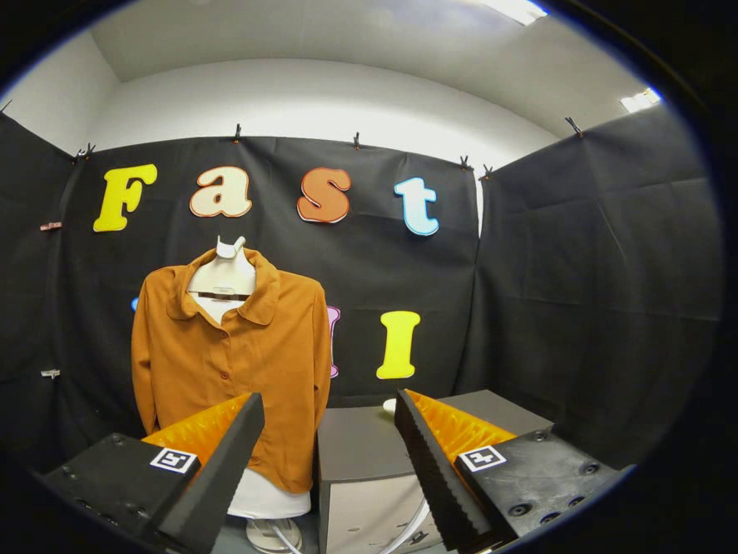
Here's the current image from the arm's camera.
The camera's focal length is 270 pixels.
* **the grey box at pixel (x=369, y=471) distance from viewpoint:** 37.1cm
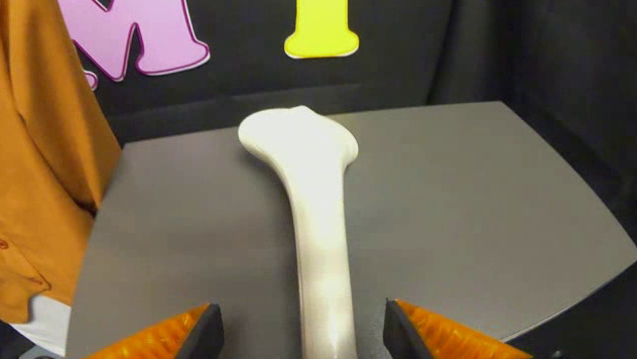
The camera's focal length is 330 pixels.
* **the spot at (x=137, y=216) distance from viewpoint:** 28.5cm
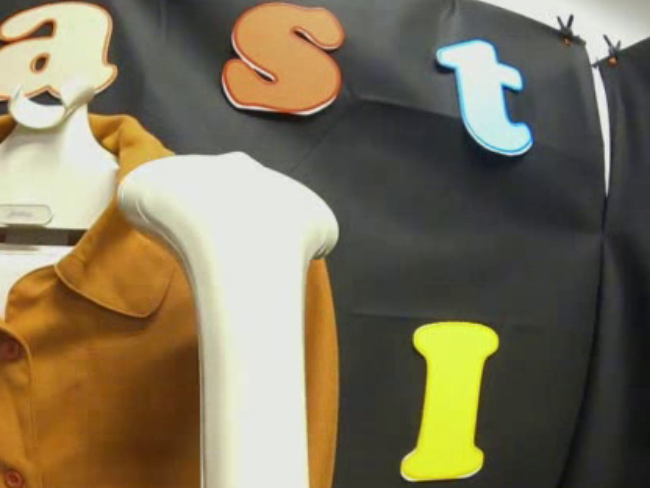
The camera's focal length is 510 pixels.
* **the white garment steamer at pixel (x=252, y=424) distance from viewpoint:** 11.6cm
